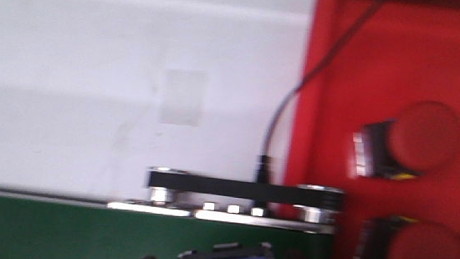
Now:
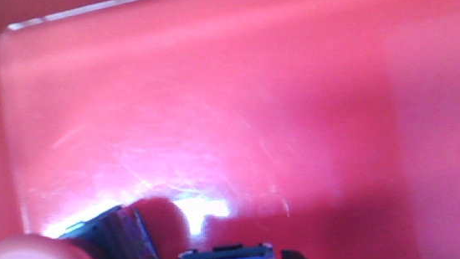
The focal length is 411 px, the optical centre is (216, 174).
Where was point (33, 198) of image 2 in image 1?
[328, 103]
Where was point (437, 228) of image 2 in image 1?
out of view
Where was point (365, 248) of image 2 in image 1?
out of view
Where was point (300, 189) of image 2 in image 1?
out of view
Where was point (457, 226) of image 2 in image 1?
out of view
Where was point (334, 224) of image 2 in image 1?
out of view
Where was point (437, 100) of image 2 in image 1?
out of view
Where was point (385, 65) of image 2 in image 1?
out of view
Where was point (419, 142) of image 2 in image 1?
out of view
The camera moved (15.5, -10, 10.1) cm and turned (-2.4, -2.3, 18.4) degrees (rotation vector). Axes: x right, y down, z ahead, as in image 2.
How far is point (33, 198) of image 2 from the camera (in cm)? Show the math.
Same point in image 1: (328, 103)
Lens distortion: small
Without the rotation = (328, 103) rotated by (2.4, 2.3, -18.4) degrees = (315, 49)
Shift in x = 315 - 33 = 282 px
Pixels from centre = 315 - 216 = 99 px
Depth = (focal length * move right - pixels from centre * move ahead) / shift = (411 * 15.5 - 99 * 10.1) / 282 = (6370.5 - 999.9) / 282 = 5370.6 / 282 = 19.0 cm
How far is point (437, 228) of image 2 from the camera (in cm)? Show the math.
Same point in image 1: out of view, so can't triangulate
Depth by eye ≈ 17.6 cm
